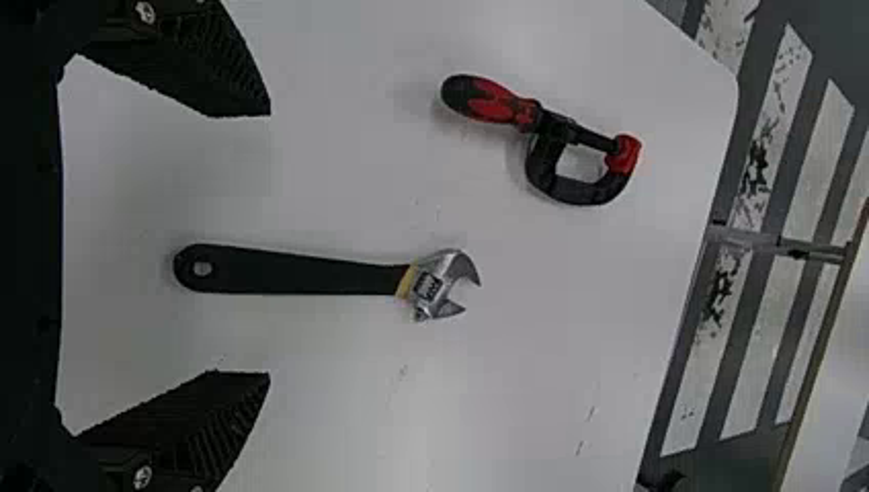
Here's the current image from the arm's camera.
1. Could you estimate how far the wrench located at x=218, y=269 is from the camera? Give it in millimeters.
~230 millimeters
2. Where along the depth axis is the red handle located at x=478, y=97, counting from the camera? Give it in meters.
~0.27 meters
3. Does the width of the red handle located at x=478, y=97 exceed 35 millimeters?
No
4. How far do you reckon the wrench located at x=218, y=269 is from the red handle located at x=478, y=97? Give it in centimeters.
~18 centimeters
